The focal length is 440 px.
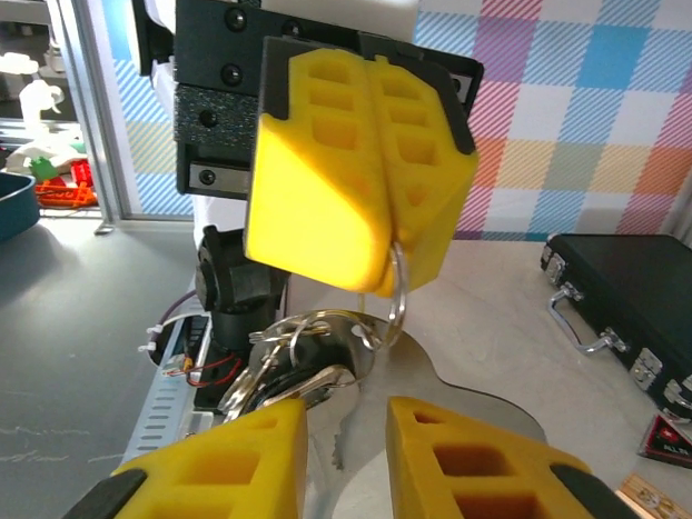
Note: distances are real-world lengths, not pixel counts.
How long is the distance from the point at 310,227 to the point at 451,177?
3.1cm

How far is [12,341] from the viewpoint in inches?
18.71

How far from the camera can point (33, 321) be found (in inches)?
19.82

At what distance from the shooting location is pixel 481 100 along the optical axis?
688mm

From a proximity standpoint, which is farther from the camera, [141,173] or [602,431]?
[141,173]

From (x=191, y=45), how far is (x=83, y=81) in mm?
620

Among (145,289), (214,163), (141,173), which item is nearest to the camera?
(214,163)

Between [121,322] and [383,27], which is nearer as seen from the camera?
[383,27]

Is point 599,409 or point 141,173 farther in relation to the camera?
point 141,173

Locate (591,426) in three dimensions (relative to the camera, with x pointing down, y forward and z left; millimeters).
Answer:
(167, 439, -246)

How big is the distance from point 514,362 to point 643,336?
0.136m

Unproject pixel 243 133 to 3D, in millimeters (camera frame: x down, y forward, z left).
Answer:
(-40, 140, 33)

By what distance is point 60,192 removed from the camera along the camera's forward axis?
0.766 meters

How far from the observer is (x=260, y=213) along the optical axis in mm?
93

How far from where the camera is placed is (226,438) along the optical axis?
0.073 meters

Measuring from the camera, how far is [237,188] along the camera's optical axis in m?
0.155

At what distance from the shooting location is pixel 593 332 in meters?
0.559

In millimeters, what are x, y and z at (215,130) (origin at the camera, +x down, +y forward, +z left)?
(-41, 138, 42)

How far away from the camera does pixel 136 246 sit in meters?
0.662

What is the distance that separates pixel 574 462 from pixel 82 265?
26.67 inches

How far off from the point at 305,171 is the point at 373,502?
352mm

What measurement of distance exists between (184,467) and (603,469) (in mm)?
451

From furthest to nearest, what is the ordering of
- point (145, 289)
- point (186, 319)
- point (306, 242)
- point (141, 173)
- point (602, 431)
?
point (141, 173)
point (145, 289)
point (186, 319)
point (602, 431)
point (306, 242)
